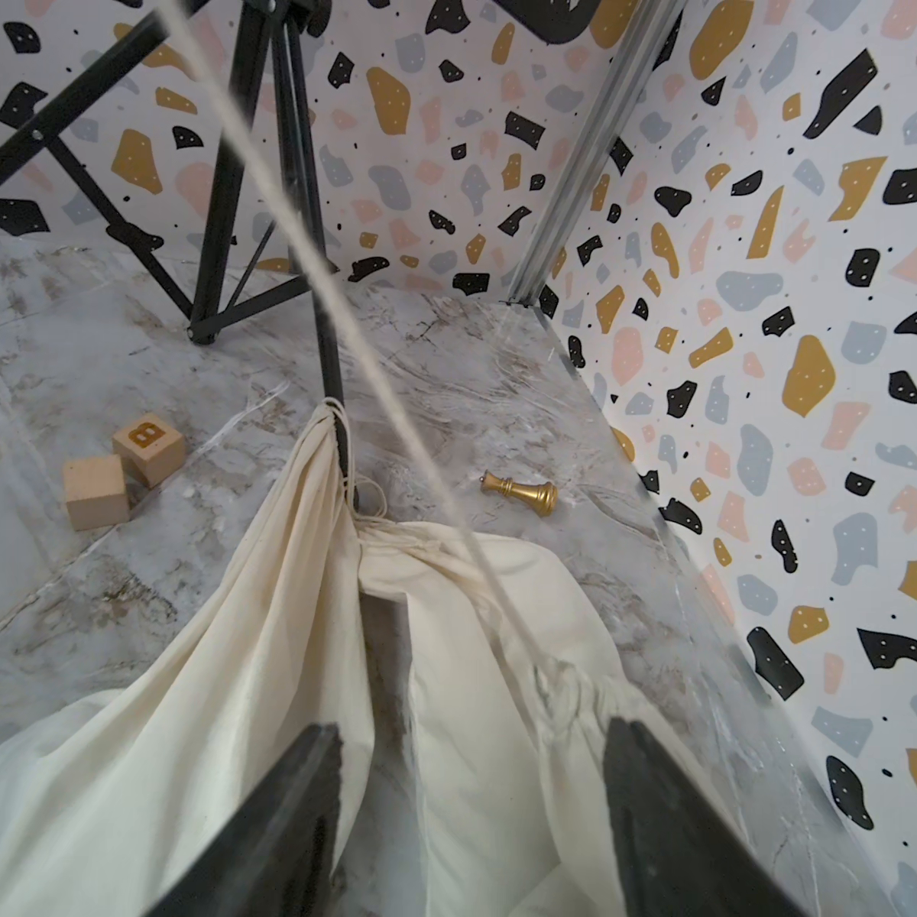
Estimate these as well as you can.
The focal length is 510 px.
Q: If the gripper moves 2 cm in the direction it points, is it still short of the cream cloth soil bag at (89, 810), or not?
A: yes
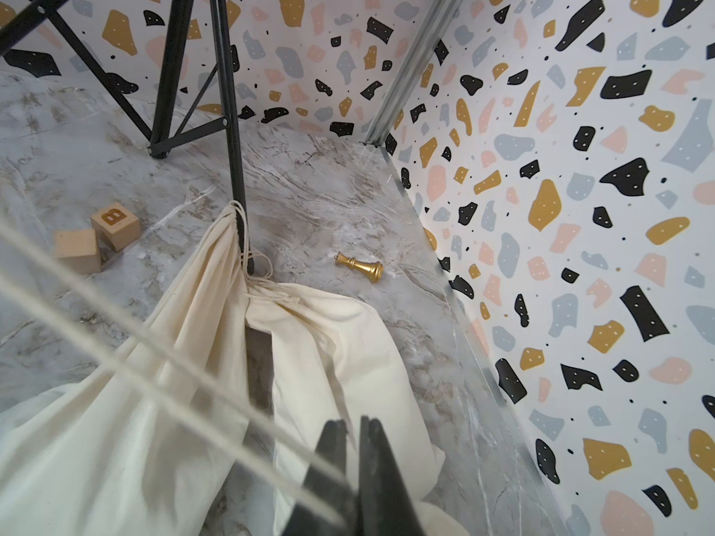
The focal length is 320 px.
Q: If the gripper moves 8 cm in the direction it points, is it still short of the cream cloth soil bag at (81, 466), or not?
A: no
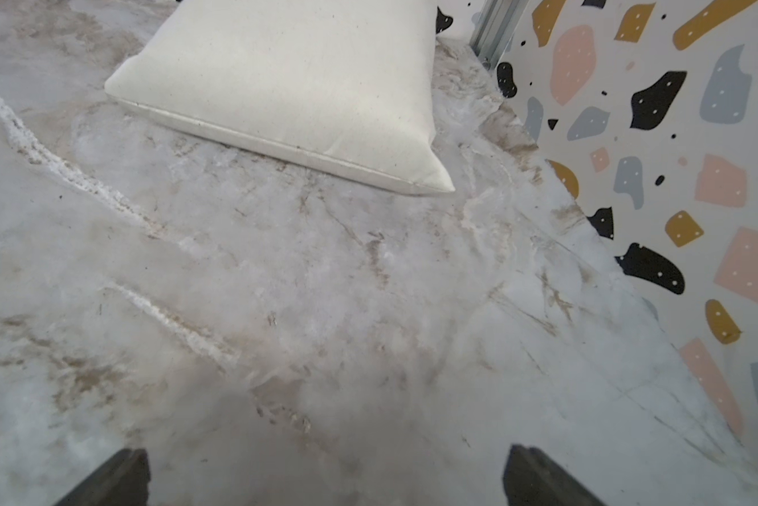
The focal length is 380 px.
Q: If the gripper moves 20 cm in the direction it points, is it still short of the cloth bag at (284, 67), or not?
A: no
